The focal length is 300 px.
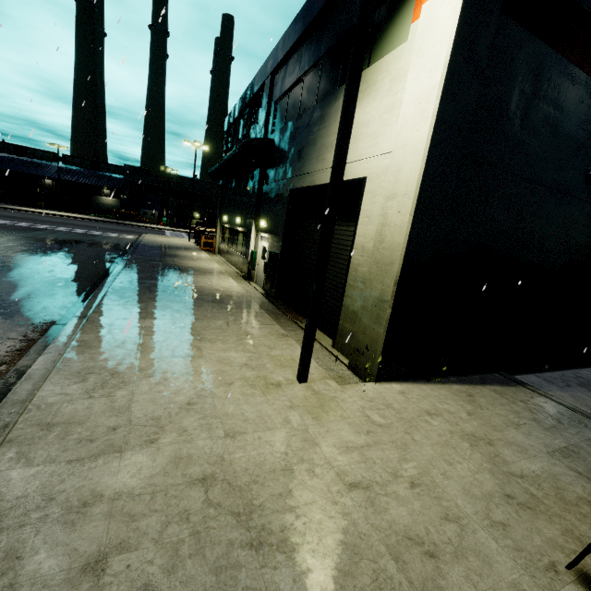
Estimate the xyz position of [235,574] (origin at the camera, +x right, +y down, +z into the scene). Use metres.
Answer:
(-0.51, 2.39, 2.53)

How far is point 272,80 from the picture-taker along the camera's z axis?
556 inches

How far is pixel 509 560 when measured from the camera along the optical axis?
3027mm

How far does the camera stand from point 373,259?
259 inches

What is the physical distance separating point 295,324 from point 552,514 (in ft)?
23.9

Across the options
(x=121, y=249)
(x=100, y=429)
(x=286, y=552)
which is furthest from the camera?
(x=121, y=249)

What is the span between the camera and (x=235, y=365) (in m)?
6.21

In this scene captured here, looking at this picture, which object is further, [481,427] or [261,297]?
[261,297]

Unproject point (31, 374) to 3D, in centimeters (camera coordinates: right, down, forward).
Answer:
(-428, 128, 479)

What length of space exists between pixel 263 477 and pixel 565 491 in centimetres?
419

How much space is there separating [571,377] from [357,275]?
25.3ft

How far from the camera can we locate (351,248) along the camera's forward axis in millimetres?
7680

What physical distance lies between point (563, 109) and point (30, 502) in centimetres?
1159

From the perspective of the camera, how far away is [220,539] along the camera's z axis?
2789 millimetres

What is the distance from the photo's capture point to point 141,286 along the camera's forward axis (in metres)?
11.1

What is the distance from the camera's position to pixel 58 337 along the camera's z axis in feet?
20.2

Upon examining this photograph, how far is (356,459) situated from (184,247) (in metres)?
25.6

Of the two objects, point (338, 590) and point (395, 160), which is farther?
point (395, 160)

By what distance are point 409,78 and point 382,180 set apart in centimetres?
193

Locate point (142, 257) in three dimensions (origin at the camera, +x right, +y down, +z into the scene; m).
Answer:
(-9.15, -2.29, 17.69)

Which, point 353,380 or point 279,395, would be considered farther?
point 353,380

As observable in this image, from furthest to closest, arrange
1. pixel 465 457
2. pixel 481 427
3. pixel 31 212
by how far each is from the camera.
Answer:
pixel 31 212 > pixel 481 427 > pixel 465 457

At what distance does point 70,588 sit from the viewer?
2275mm
